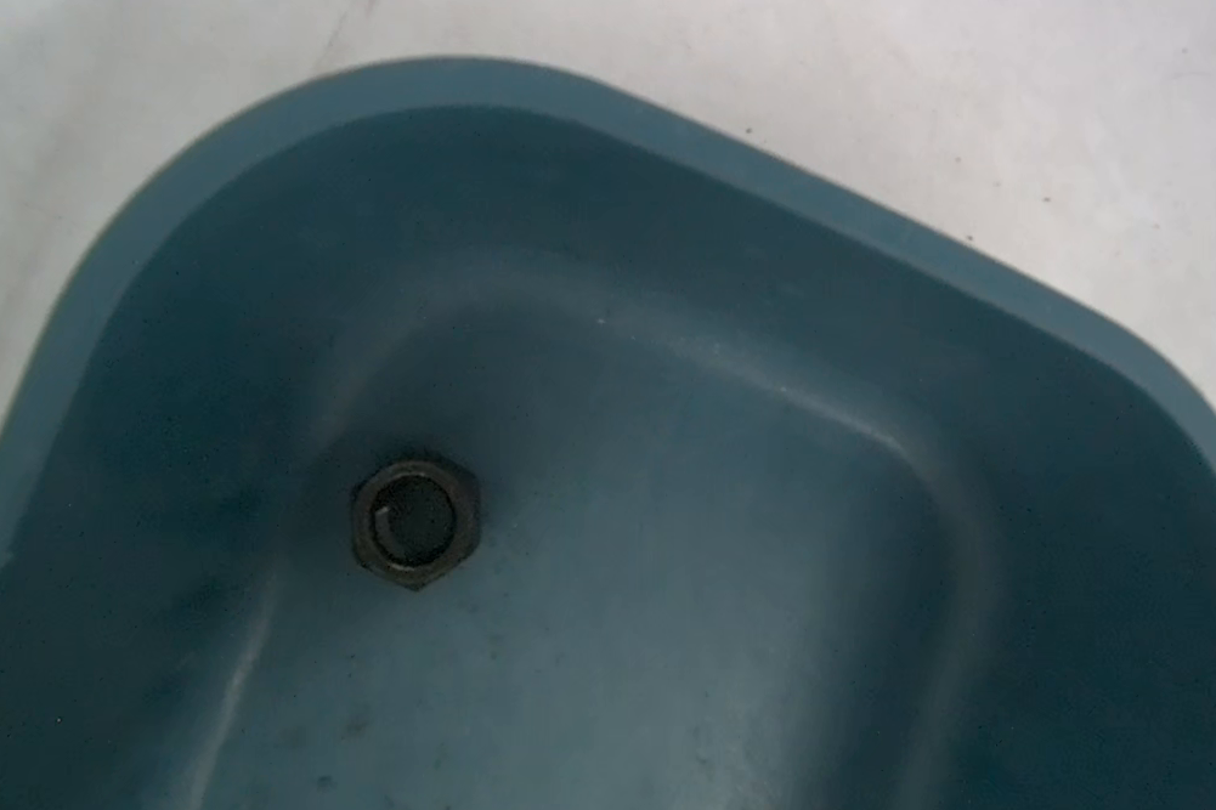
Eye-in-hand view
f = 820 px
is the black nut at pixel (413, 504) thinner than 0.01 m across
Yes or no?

No

